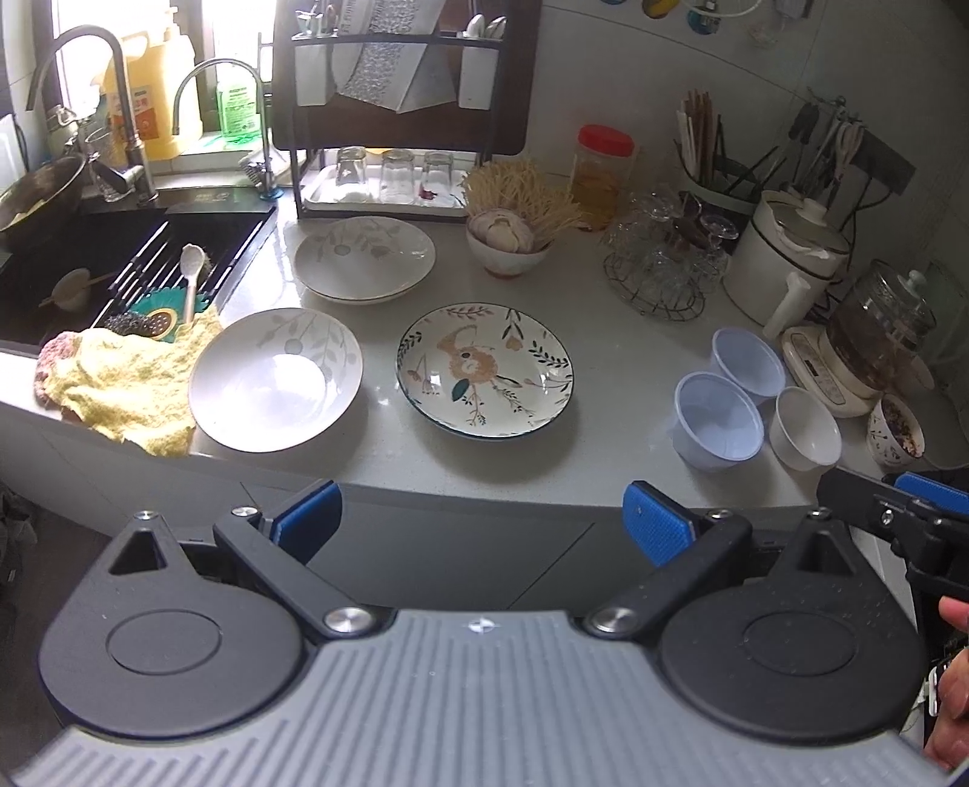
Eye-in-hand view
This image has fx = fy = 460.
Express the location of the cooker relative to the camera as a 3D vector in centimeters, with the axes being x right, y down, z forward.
(45.3, -18.5, 54.8)

